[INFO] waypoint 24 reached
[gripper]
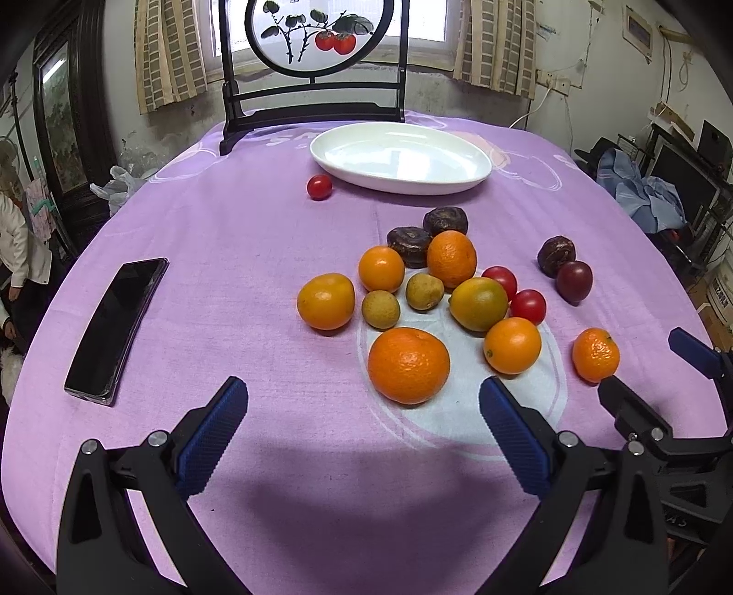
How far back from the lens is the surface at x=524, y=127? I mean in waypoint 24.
0.92 metres
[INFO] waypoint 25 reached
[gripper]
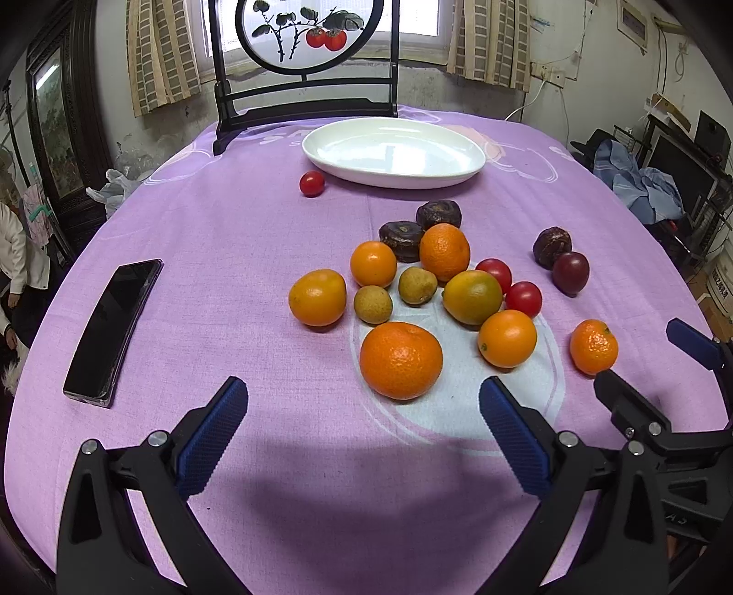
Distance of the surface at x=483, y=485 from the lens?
0.12 metres
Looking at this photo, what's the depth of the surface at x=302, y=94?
0.90 metres
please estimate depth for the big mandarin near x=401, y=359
0.14 metres
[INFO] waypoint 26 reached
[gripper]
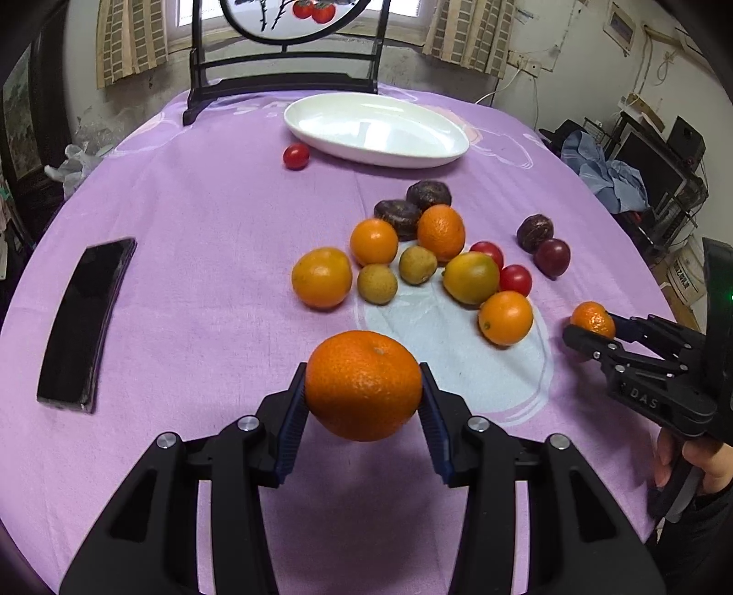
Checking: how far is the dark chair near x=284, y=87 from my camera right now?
0.40 metres
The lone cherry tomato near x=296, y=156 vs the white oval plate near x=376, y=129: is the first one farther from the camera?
No
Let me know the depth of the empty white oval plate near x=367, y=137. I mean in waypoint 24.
0.42 metres
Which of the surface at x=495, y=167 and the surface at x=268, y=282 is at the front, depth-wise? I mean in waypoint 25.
The surface at x=268, y=282
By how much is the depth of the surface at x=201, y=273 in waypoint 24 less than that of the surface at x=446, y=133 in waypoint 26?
0.14 metres
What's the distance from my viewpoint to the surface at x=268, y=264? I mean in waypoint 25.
0.23 metres
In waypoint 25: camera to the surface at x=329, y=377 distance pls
0.17 metres
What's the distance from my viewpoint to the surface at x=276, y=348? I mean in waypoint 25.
0.18 metres
